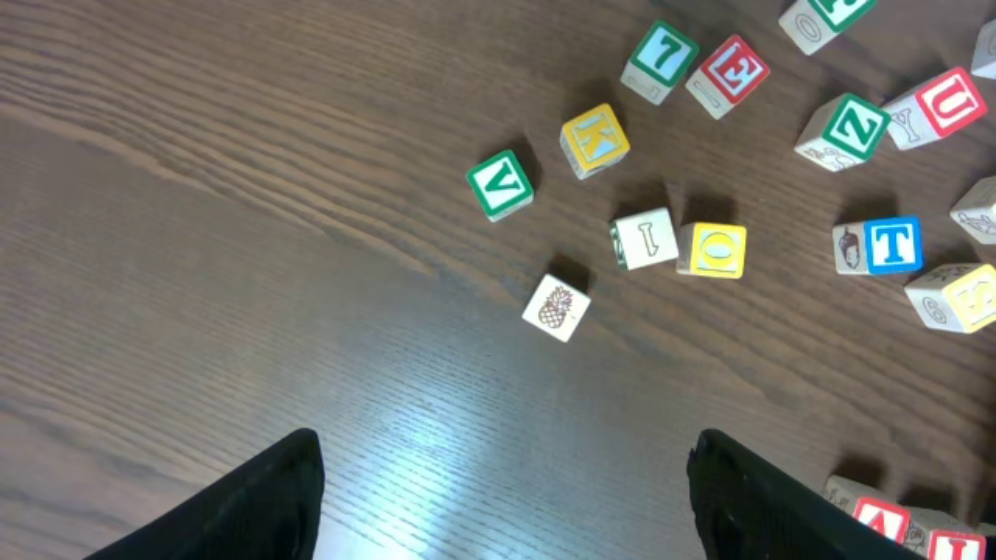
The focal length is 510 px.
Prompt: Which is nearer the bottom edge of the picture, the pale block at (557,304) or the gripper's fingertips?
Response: the gripper's fingertips

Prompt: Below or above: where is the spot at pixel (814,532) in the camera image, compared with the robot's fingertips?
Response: below

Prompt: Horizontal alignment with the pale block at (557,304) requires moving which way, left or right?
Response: right

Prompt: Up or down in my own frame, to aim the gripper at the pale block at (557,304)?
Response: down

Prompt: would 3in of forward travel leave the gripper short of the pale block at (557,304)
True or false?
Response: true

